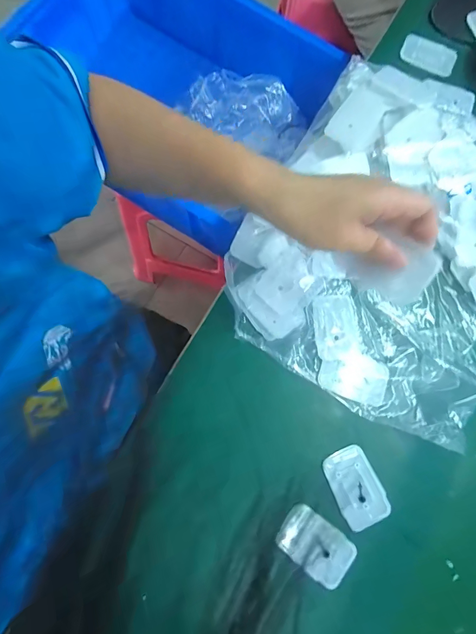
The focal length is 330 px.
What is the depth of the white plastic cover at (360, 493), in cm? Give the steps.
Endpoints: (337, 451), (374, 524)
Actual size ≈ 8.0 cm
Size in the image = sqrt((374 - 337)^2 + (524 - 451)^2) = 82 px
Depth = focal length * actual size / size in the image = 330 * 8.0 / 82 = 32.2 cm
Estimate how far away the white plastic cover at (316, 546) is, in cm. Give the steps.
Endpoints: (283, 521), (347, 571)
Actual size ≈ 7.5 cm
Size in the image = sqrt((347 - 283)^2 + (571 - 521)^2) = 81 px
Depth = focal length * actual size / size in the image = 330 * 7.5 / 81 = 30.6 cm
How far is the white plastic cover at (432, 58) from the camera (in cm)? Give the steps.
Endpoints: (402, 45), (454, 66)
Actual size ≈ 7.2 cm
Size in the image = sqrt((454 - 402)^2 + (66 - 45)^2) = 56 px
Depth = focal length * actual size / size in the image = 330 * 7.2 / 56 = 42.4 cm
